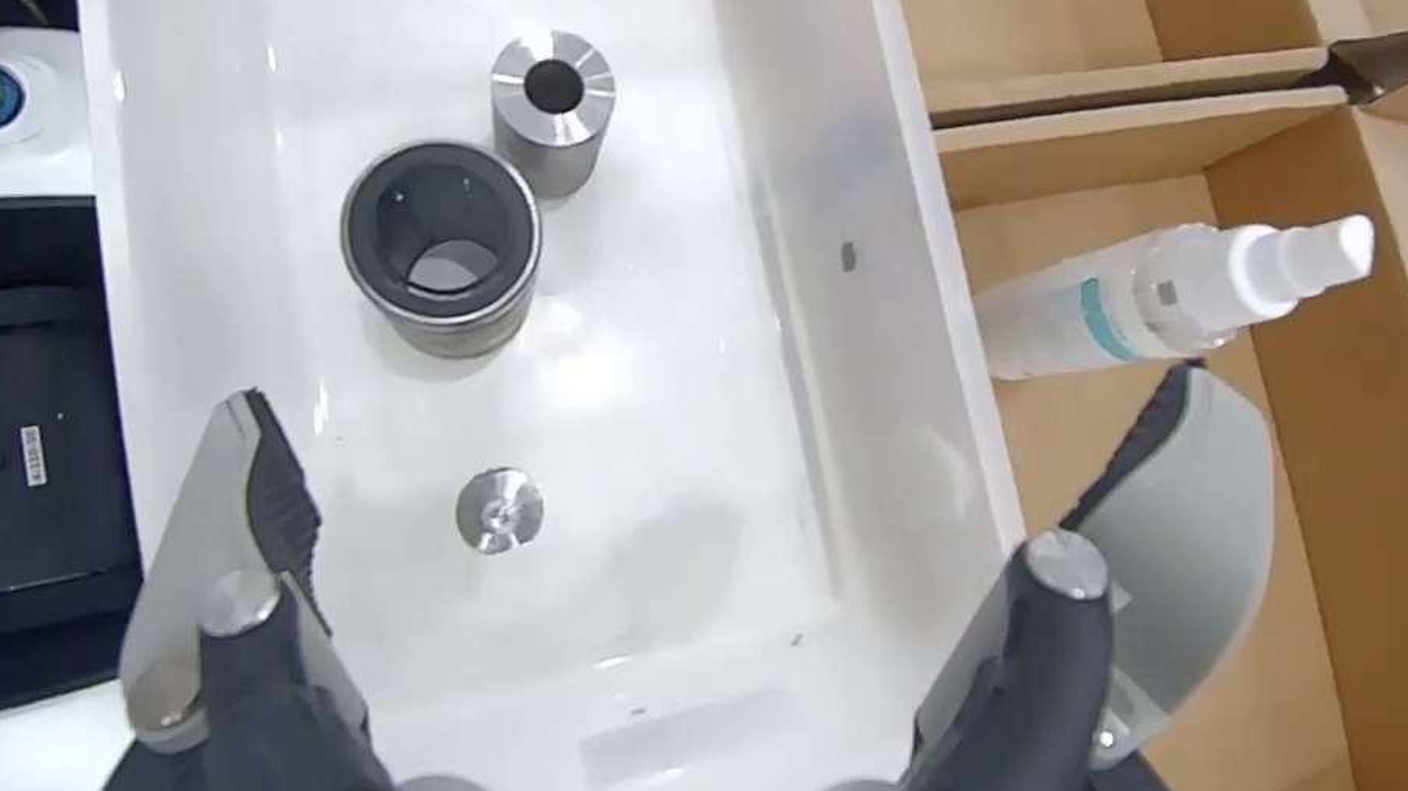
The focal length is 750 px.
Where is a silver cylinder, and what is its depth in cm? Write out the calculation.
Location: (549, 121)
Edges: (493, 121), (612, 111)
Apparent size = √((612 - 493)² + (121 - 111)²) = 119 px
Physical size ≈ 3.6 cm
Depth = focal length · physical size / apparent size = 750 · 3.6 / 119 = 22.7 cm
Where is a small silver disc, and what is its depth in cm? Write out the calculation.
Location: (501, 510)
Edges: (457, 529), (540, 491)
Apparent size = √((540 - 457)² + (529 - 491)²) = 91 px
Physical size ≈ 3.0 cm
Depth = focal length · physical size / apparent size = 750 · 3.0 / 91 = 24.7 cm
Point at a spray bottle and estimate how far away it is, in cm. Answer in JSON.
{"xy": [1163, 304], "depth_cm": 20.8}
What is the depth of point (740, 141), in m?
0.29
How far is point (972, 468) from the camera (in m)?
0.19
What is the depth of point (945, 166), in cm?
25.0
